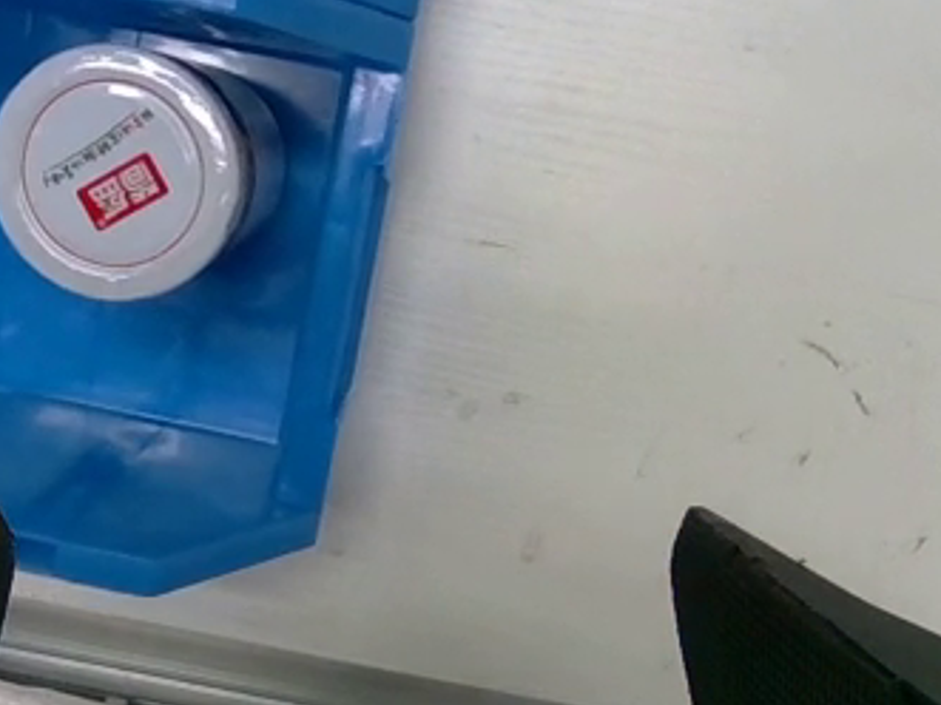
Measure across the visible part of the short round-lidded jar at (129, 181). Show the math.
Real size ≈ 5.9 cm
Endpoints: (97, 297), (165, 59)
Size in pixels = √((165 - 97)² + (297 - 59)²) = 248 px
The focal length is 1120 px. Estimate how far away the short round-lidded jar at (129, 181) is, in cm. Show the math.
Depth = focal length × real size / size in pixels = 1120 × 5.9 / 248 = 26.6 cm
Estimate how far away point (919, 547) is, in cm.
37.9
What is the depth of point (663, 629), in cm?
39.1
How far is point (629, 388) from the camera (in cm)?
37.1
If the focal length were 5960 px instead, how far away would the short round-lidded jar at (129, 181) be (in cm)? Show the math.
Depth = focal length × real size / size in pixels = 5960 × 5.9 / 248 = 141.8 cm
